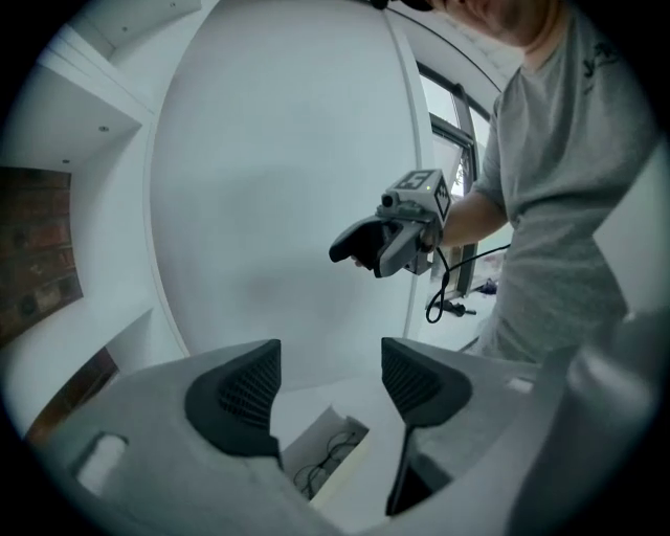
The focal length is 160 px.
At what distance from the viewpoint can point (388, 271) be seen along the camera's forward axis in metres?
0.157

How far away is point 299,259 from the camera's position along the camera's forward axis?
530 millimetres

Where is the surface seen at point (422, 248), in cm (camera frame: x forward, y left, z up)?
(21.1, -12.6, 2.6)

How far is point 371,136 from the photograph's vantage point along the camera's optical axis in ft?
1.603

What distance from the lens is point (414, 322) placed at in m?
0.737

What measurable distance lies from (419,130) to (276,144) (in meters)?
0.600

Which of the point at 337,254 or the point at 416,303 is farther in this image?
the point at 416,303

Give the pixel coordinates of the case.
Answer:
[333, 452]

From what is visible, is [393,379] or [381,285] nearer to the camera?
[393,379]

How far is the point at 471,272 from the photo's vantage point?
4.125 ft

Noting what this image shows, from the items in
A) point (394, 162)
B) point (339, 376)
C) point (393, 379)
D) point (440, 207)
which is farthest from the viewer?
point (339, 376)

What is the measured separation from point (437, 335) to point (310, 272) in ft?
3.611

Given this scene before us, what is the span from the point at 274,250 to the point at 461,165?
1.725 metres

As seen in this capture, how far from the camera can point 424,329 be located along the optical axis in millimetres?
993

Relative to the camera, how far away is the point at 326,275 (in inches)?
22.48

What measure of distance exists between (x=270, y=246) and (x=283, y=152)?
0.311 metres

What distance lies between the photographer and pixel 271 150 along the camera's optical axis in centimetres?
41.6

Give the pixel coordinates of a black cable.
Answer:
(445, 280)

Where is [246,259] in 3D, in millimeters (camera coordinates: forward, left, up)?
(478, 291, 25)
